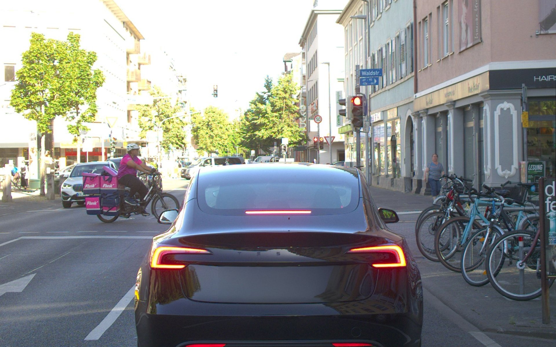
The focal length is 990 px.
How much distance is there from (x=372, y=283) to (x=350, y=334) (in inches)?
12.4

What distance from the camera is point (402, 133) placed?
152 feet

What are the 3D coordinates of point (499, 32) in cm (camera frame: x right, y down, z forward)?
(616, -376, 2731)

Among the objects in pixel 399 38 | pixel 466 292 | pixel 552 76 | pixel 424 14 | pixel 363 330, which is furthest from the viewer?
pixel 399 38

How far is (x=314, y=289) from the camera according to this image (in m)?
5.73

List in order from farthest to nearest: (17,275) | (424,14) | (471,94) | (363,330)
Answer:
(424,14)
(471,94)
(17,275)
(363,330)

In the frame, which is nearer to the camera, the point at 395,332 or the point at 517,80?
the point at 395,332

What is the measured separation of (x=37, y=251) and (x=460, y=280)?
25.4 feet

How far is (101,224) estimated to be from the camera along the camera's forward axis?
2273 cm

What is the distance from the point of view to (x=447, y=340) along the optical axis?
321 inches

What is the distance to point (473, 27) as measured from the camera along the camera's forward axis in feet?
99.9

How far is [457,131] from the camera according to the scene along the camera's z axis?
107ft

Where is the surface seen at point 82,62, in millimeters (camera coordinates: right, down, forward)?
(-8741, -4807, 44677)

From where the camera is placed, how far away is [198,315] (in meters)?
5.72

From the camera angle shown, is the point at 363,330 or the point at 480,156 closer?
the point at 363,330

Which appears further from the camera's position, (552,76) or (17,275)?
(552,76)

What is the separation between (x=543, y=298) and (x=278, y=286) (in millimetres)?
4984

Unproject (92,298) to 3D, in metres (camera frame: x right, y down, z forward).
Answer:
(-1.96, 1.37, 10.61)

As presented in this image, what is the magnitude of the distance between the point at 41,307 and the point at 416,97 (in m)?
33.1

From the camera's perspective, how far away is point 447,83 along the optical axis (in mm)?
35016

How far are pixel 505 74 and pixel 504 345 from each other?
65.9 feet

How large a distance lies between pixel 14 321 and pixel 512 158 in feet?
65.7

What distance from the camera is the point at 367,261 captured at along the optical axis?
227 inches
